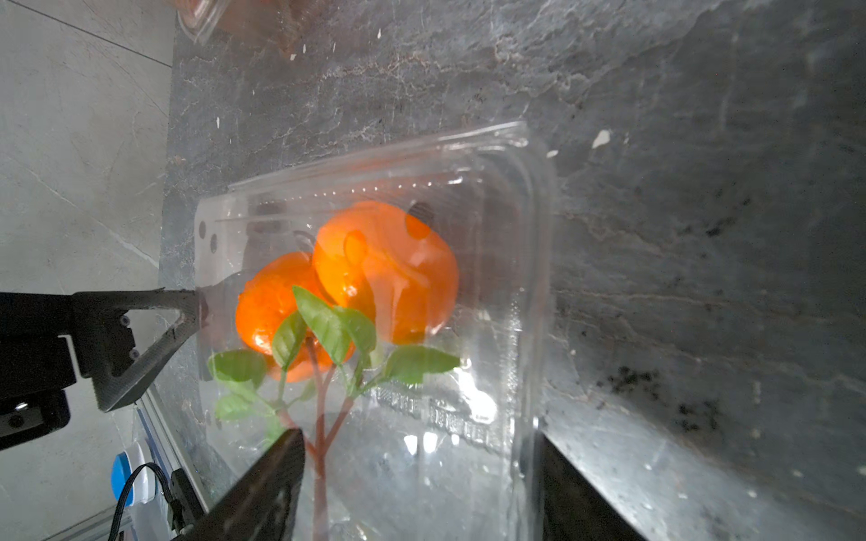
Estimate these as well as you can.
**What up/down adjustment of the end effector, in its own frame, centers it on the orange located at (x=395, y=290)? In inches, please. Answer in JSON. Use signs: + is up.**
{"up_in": 1.3}

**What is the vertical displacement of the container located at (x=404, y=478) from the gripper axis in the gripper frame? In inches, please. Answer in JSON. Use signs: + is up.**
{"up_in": -3.1}

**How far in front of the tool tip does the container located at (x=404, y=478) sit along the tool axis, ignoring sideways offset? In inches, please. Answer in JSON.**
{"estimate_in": 1.5}

